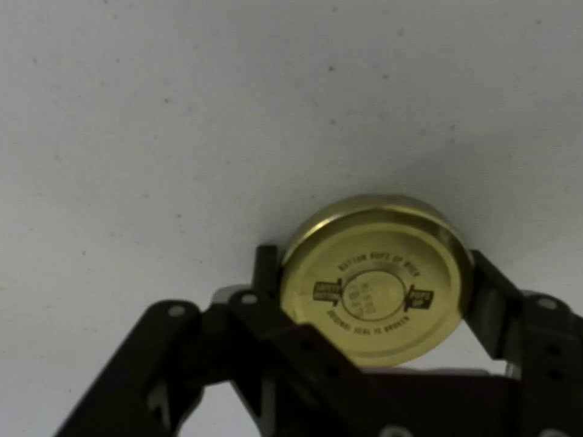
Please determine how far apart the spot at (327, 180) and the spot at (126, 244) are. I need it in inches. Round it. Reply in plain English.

The spot at (327, 180) and the spot at (126, 244) are 3 inches apart.

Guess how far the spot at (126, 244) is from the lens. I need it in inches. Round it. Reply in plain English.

The z-distance from the camera to the spot at (126, 244) is 6 inches.

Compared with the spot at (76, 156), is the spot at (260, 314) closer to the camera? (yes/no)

Yes.

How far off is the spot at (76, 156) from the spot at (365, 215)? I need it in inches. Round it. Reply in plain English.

The vector from the spot at (365, 215) to the spot at (76, 156) has a length of 4 inches.

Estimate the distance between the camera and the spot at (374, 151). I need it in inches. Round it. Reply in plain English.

Measured from the camera, the spot at (374, 151) is 6 inches away.

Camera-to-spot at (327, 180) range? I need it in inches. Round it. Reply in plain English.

In camera coordinates, the spot at (327, 180) has a depth of 6 inches.

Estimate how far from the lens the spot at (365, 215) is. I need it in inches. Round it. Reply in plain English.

The camera sees the spot at (365, 215) at a depth of 5 inches.

